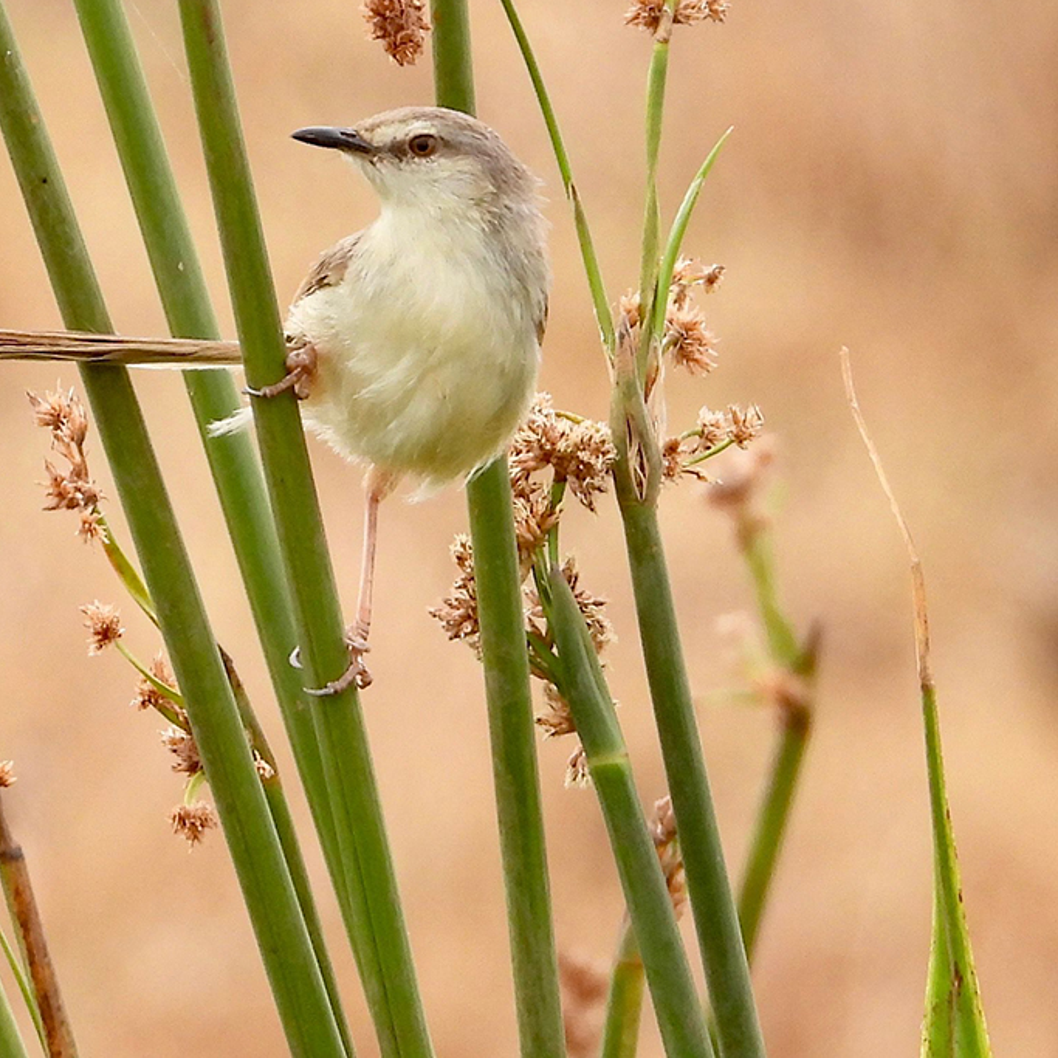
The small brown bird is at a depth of 32 cm.
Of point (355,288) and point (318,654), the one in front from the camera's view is point (318,654).
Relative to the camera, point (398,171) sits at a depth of 34 cm.
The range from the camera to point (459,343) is 31 cm.
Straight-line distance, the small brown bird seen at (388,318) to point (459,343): 1 cm.
